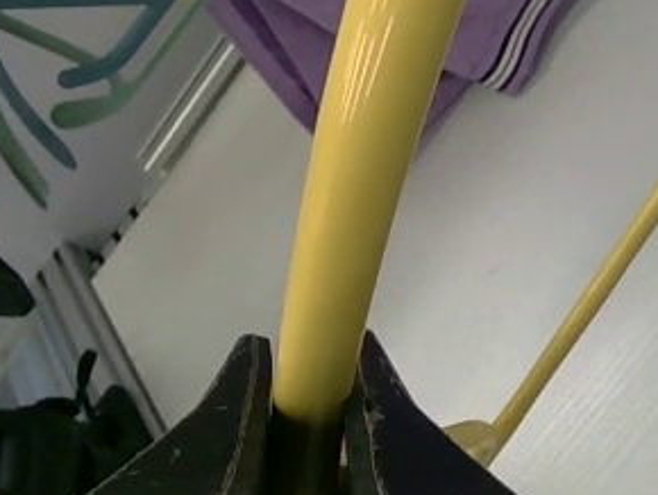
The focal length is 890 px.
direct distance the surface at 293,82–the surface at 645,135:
22 cm
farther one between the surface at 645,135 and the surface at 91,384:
the surface at 91,384
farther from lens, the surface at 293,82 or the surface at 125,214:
the surface at 125,214
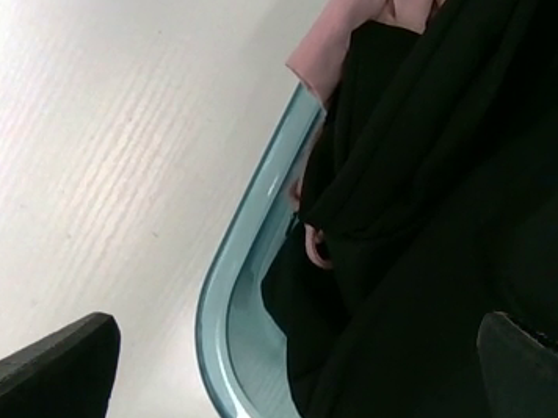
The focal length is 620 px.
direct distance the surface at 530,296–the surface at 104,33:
27 cm
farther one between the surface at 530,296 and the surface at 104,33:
the surface at 104,33
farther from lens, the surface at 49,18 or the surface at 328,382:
the surface at 49,18
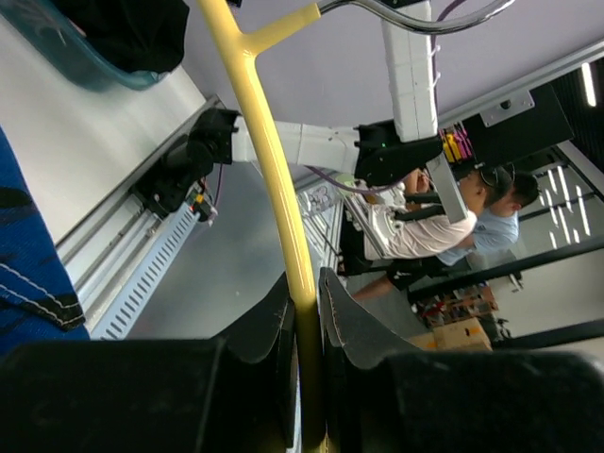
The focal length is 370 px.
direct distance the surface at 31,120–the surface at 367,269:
175 cm
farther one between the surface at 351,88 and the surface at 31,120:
the surface at 351,88
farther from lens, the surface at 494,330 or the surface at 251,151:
the surface at 494,330
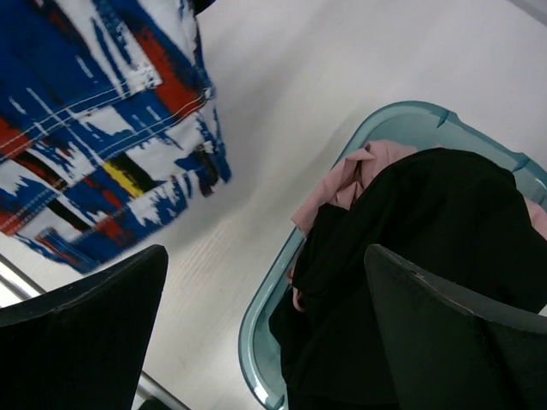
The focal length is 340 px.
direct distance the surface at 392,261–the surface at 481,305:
4 cm
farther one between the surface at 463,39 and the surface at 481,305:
the surface at 463,39
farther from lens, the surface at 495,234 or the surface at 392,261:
the surface at 495,234
